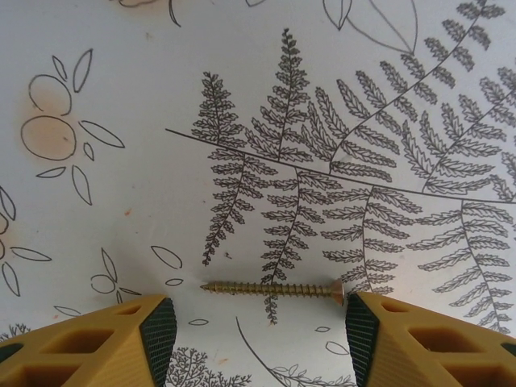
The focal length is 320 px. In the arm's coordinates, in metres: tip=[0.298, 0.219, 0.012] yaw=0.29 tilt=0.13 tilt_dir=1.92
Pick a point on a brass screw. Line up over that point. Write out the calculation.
Brass screw: pixel (273, 289)
Going straight down, the gripper lands at: (260, 308)
Error right in the image ≈ 0.004 m
Error up in the image ≈ 0.007 m
Image right, in the arm's axes = (cos(yaw), sin(yaw)) = (cos(0.29), sin(0.29)) = (0.958, 0.286)
Image up, in the arm's axes = (-sin(yaw), cos(yaw)) = (-0.286, 0.958)
Move = error right × image right + error up × image up = 0.004 × (0.958, 0.286) + 0.007 × (-0.286, 0.958) = (0.002, 0.008) m
New position = tip + move = (0.298, 0.219) + (0.002, 0.008) = (0.300, 0.227) m
Distance to move = √(0.002² + 0.008²) = 0.008 m
Lined up before the move (within 0.02 m)? 0.008 < 0.02, so yes
